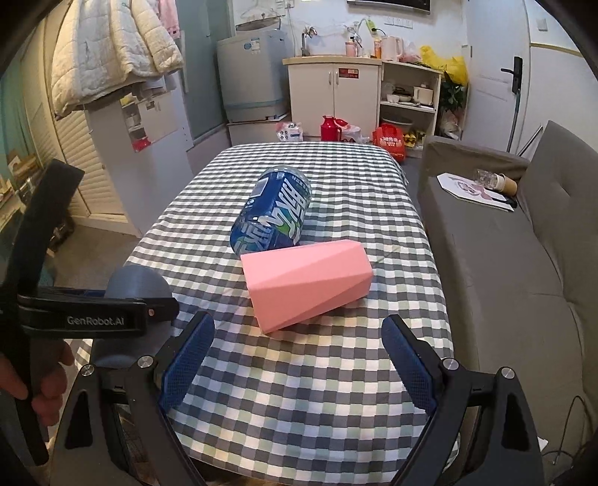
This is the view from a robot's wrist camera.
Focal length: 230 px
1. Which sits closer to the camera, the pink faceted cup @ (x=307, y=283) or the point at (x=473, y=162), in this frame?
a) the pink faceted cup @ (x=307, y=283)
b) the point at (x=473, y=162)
a)
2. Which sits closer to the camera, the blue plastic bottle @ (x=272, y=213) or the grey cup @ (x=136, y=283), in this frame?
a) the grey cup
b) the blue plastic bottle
a)
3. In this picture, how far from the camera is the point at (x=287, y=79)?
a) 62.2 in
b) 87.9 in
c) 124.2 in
a)
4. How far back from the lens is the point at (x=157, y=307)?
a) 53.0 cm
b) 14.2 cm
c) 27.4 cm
b)
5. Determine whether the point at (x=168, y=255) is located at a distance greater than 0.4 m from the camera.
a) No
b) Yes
a)
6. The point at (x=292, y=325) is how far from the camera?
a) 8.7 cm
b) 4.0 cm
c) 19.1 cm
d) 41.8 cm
c)
